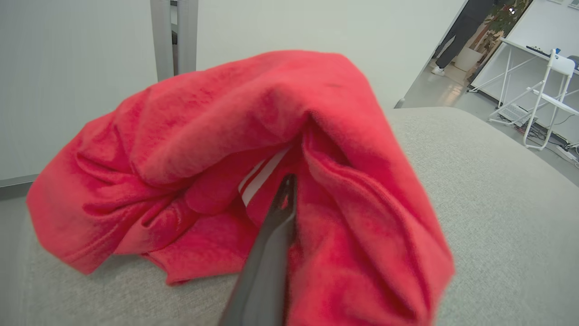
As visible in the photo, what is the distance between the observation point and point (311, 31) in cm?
58.7

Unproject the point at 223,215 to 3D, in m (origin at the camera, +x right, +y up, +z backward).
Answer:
(-0.046, -0.037, -0.157)

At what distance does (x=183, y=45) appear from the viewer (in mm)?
464

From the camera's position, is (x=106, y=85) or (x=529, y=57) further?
(x=529, y=57)

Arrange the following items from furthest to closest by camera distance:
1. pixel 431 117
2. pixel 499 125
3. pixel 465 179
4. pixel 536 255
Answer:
pixel 499 125 → pixel 431 117 → pixel 465 179 → pixel 536 255

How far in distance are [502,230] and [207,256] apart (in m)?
0.356

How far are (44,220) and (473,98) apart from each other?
374.4 centimetres

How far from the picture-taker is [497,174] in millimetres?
388

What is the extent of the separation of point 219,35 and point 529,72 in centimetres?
362.4

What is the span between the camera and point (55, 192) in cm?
12.5

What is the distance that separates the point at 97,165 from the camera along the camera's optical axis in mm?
136

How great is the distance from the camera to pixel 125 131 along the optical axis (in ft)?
0.430

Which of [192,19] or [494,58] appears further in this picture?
[494,58]

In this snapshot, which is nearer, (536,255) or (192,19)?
(536,255)

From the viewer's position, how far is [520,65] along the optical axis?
2.451 meters

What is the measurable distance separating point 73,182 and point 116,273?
0.229 ft

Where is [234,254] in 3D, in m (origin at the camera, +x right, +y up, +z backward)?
(-0.036, -0.060, -0.146)

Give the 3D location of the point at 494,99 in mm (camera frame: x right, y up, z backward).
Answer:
(2688, 832, -2801)

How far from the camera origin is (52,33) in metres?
0.343

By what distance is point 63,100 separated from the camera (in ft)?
1.353

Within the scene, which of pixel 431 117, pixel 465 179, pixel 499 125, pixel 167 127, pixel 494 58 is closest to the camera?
pixel 167 127

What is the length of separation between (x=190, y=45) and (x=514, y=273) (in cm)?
63.7

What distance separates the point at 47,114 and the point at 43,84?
63 mm
